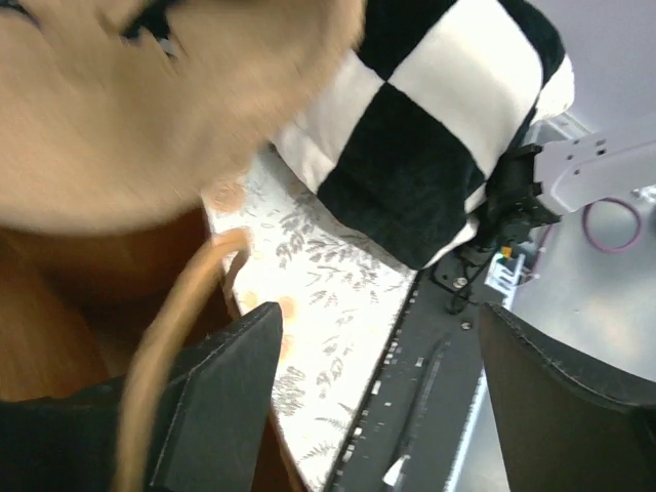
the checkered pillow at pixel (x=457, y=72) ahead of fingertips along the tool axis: 0.33m
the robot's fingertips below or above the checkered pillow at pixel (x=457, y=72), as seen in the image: below
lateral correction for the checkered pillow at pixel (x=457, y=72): right
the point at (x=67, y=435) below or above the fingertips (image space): below
